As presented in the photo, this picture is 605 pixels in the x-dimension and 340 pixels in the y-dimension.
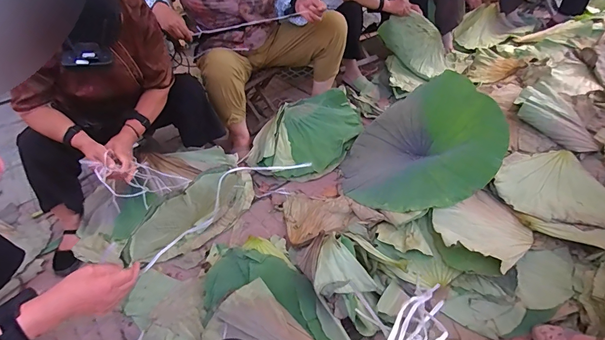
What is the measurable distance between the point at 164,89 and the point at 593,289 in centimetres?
137.5

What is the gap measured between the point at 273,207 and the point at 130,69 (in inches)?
25.73

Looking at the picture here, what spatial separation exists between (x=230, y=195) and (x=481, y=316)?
2.902 feet

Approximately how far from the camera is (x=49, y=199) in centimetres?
115.7

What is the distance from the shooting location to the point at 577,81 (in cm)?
160.9

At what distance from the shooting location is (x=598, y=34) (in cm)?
177.0

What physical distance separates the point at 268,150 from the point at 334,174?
287mm

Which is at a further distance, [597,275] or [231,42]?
[231,42]

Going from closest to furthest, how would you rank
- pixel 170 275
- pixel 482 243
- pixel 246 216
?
pixel 482 243, pixel 170 275, pixel 246 216

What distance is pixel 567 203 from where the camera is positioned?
118.9 centimetres

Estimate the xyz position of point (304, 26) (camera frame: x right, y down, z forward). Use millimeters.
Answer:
(7, -608, 1511)

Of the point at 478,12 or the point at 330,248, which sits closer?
the point at 330,248

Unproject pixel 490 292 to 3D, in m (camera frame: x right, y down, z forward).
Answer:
(0.520, 0.339, 0.989)

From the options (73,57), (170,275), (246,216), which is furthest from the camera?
(246,216)

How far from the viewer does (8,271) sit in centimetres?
90.5

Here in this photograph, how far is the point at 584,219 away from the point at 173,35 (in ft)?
4.993

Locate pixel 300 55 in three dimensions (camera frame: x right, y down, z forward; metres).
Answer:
(-0.007, -0.510, 1.588)

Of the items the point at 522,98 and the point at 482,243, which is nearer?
the point at 482,243

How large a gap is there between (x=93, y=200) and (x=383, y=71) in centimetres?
151.9

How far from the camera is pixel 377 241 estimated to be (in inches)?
39.98

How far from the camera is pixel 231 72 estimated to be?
4.231 ft

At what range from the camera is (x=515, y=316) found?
3.157 feet

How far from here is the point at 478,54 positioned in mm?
2085
